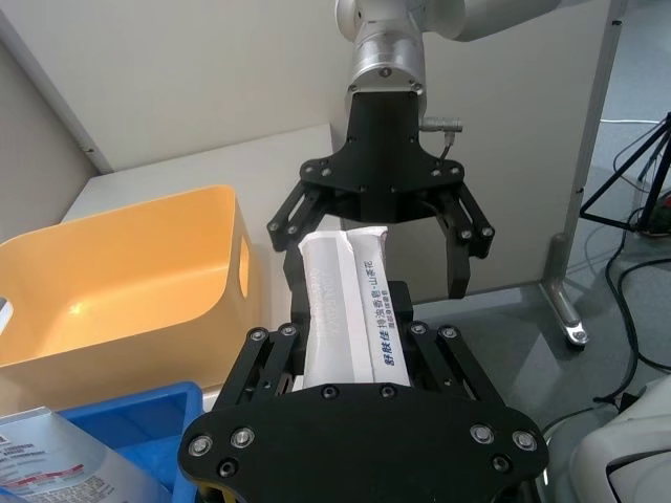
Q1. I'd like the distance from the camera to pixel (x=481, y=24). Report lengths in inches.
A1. Estimated at 13.0 in.

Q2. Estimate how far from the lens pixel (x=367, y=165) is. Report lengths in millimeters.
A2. 224 mm.

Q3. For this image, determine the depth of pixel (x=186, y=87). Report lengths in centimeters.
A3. Roughly 73.0 cm.

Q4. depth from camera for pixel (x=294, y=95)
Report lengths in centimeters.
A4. Around 76.0 cm.

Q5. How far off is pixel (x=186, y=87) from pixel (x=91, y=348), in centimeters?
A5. I get 54.5 cm.

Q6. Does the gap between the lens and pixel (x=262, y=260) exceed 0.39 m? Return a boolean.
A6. true

